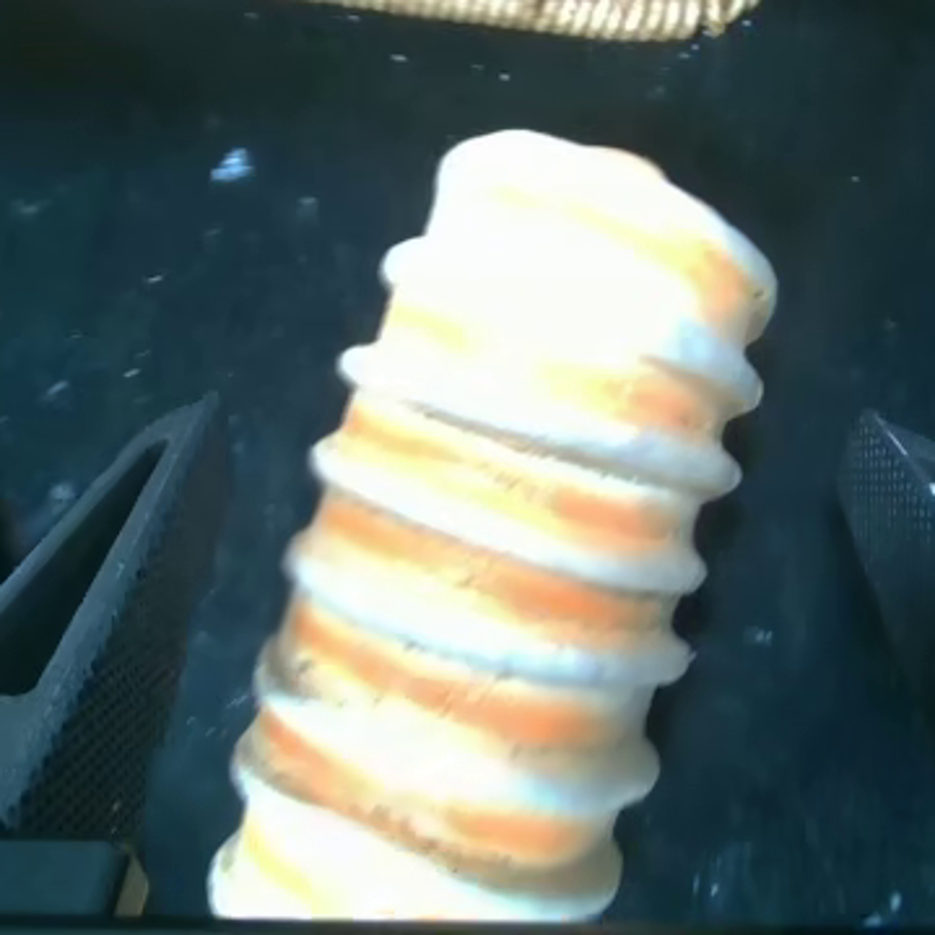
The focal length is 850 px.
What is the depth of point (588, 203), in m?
0.113
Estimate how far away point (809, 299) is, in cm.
14.4
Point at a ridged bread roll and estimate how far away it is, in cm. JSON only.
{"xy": [518, 531], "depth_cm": 11.3}
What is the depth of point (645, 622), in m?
0.120
